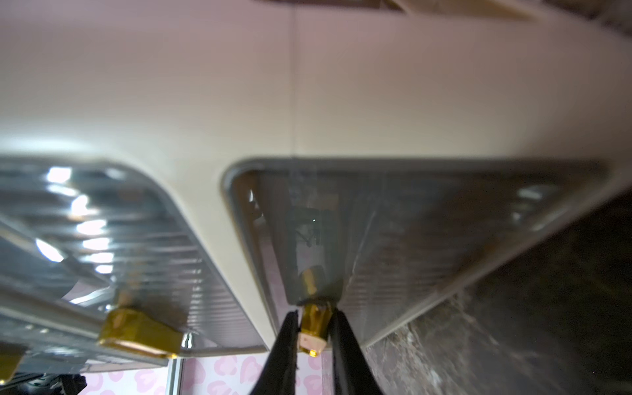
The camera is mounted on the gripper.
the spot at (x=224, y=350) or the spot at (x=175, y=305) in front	the spot at (x=175, y=305)
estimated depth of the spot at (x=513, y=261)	7.1 centimetres
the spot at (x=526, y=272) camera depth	6.7 centimetres
